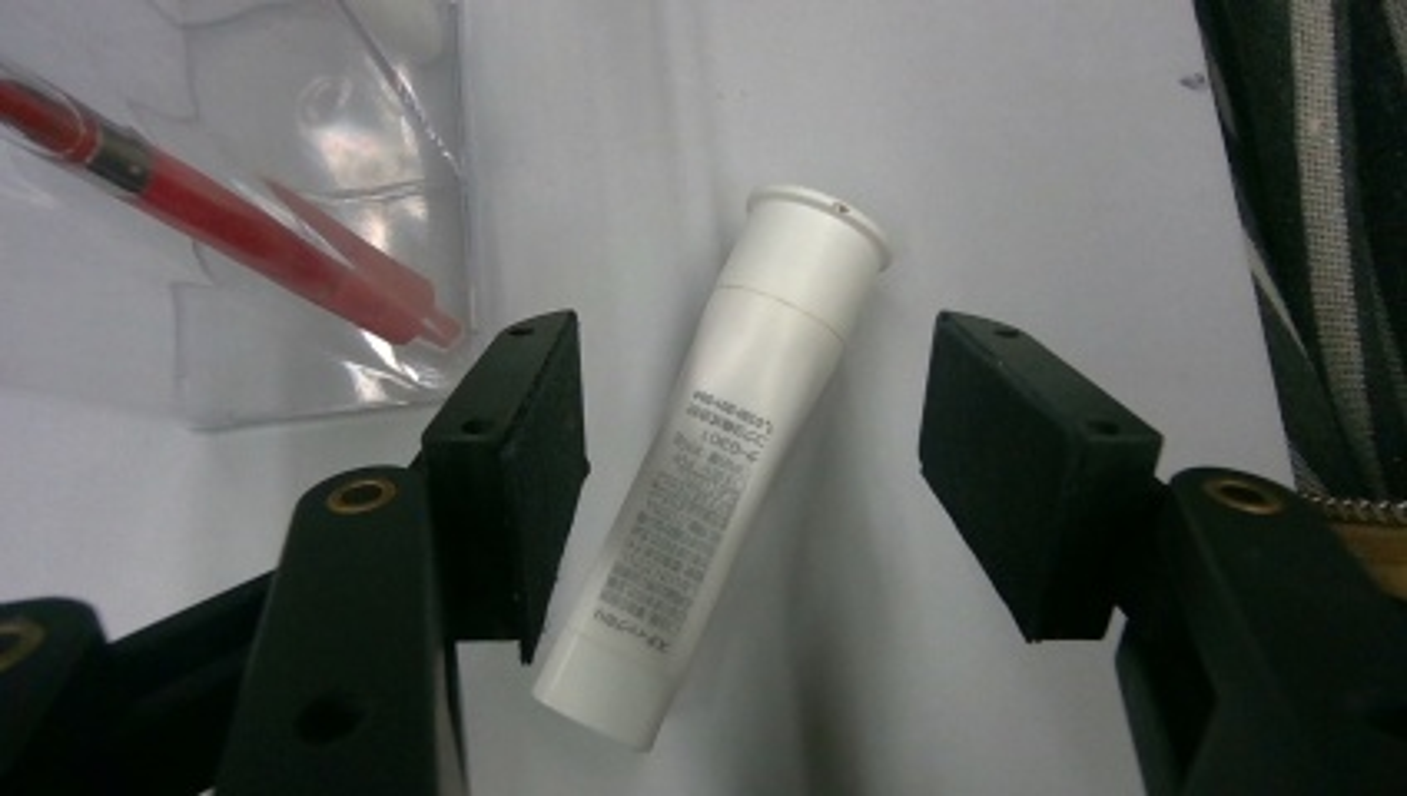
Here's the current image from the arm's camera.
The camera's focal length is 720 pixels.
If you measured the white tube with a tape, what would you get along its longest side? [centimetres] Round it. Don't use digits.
Nine centimetres
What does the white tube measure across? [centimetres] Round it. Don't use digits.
Two centimetres
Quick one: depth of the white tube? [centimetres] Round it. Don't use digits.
Eleven centimetres
